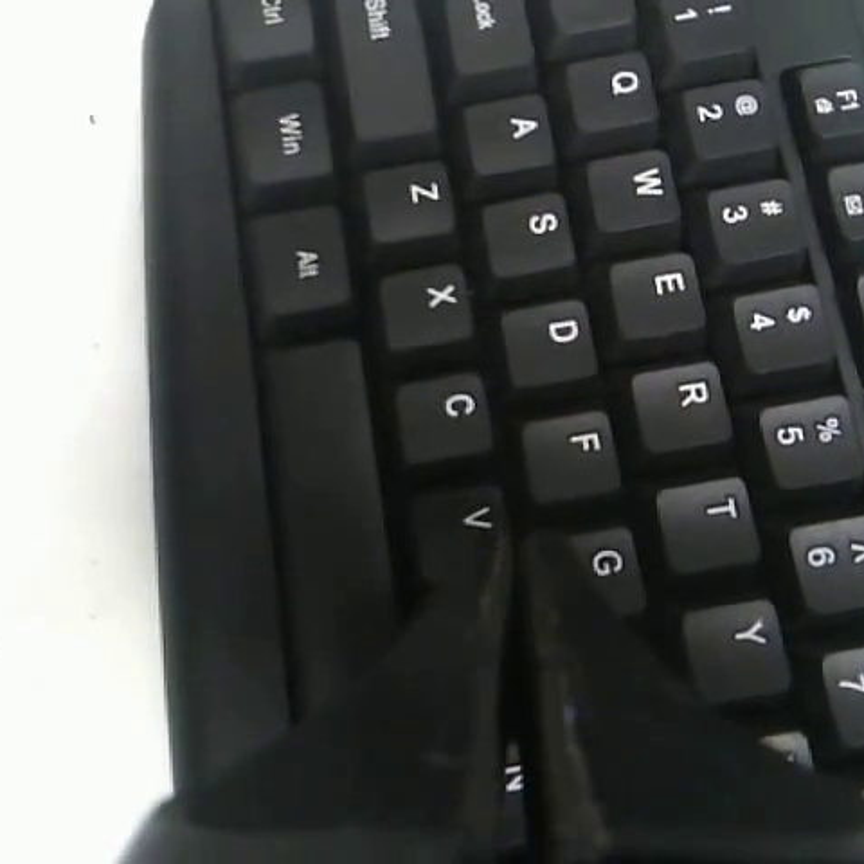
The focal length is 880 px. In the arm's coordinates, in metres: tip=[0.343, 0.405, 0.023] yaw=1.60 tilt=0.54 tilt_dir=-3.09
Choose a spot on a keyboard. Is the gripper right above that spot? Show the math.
Keyboard: pixel (623, 274)
Spot straight below the gripper: (514, 636)
Gap right in the image ≈ 0.018 m
Gap up in the image ≈ 0.059 m
Image right, in the arm's axes = (cos(yaw), sin(yaw)) = (cos(1.60), sin(1.60)) = (-0.029, 1.000)
Image up, in the arm's axes = (-sin(yaw), cos(yaw)) = (-1.000, -0.029)
Move = gap right * image right + gap up * image up = 0.018 * (-0.029, 1.000) + 0.059 * (-1.000, -0.029) = (-0.060, 0.016) m
Target = tip + move = (0.343, 0.405) + (-0.060, 0.016) = (0.283, 0.421) m
Distance to move = sqrt((-0.060)^2 + 0.016^2) = 0.062 m
Lined up (within 0.02 m)? 0.062 >= 0.02, so no
